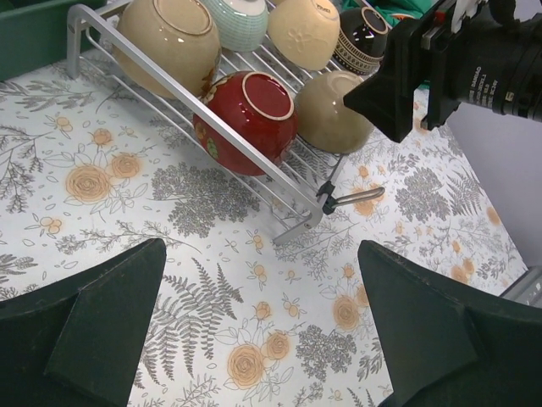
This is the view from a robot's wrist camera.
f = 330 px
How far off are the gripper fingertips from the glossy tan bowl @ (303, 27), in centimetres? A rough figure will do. 40 centimetres
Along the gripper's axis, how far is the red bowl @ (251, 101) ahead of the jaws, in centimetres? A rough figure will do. 20 centimetres
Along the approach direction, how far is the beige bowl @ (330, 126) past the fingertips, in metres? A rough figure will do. 0.25 metres
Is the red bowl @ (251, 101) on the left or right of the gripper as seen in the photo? Left
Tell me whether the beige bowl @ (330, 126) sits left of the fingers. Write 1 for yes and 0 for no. 0
